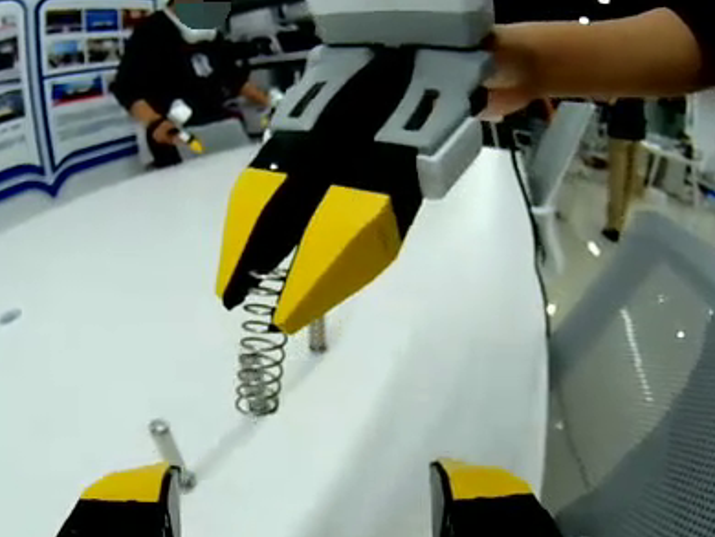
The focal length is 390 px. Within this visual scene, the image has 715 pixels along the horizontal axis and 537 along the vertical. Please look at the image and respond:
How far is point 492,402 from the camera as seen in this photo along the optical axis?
28.5 cm

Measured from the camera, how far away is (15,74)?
1.27 meters

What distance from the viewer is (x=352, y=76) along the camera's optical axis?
151 millimetres

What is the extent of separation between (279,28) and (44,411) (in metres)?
3.89

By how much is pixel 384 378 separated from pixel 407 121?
23.1 cm

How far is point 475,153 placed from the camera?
0.14m

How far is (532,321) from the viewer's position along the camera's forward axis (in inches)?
15.18

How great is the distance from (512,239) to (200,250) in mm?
490

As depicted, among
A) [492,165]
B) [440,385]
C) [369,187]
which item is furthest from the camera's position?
[492,165]

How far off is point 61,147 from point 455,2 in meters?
2.43

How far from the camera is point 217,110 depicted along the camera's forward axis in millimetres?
1492

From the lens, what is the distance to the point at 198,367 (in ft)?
1.03

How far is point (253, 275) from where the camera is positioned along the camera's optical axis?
0.400 feet

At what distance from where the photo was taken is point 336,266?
4.30 inches

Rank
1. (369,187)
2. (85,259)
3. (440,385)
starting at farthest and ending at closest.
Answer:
1. (85,259)
2. (440,385)
3. (369,187)

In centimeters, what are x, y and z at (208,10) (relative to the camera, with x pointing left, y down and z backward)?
(54.0, -103.2, -119.8)

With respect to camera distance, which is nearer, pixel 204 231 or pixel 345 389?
pixel 345 389

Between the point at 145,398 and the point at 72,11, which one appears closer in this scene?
the point at 145,398

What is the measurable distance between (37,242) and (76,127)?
67.58 inches

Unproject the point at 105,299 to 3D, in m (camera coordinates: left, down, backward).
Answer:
(0.313, 0.037, -0.411)

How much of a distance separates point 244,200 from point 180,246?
49.9 cm

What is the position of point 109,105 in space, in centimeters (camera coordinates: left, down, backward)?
(153.4, -107.7, -194.4)

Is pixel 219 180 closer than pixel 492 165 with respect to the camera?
Yes
